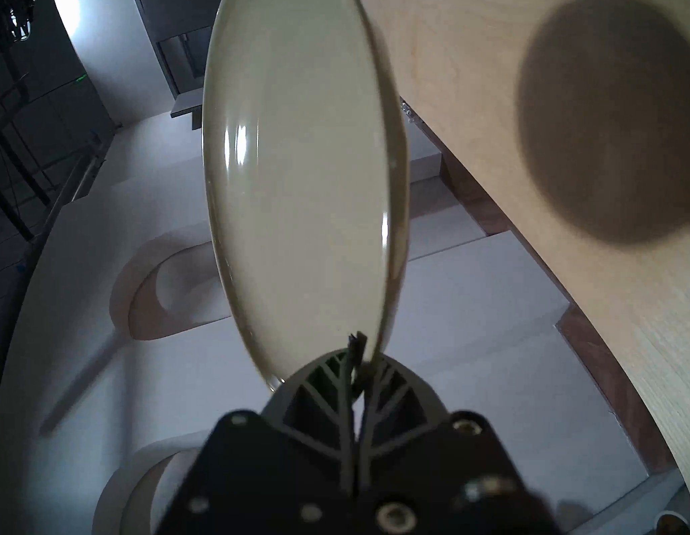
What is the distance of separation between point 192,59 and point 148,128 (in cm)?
213.6

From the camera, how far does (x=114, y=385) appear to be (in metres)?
1.397

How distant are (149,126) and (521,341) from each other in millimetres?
4344

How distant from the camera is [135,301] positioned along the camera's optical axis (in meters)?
1.959

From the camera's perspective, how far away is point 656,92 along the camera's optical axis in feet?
0.564

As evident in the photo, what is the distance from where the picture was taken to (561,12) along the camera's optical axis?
0.223m

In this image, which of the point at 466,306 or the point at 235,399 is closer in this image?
the point at 235,399

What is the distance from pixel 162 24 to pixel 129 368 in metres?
3.567

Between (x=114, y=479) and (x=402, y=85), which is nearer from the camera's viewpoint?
(x=402, y=85)

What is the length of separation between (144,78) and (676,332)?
4.657 m

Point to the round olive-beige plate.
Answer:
(301, 156)

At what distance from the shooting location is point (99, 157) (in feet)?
10.635

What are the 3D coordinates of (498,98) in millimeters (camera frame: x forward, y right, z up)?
(352, 178, 198)

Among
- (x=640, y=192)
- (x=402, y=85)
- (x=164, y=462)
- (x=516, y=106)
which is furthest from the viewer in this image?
(x=164, y=462)

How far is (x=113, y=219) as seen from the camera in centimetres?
221.8

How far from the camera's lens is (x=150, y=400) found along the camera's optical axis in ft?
4.359

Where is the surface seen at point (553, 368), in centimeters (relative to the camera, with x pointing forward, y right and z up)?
(133.5, 92.4, -45.5)

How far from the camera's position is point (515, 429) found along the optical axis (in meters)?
1.217
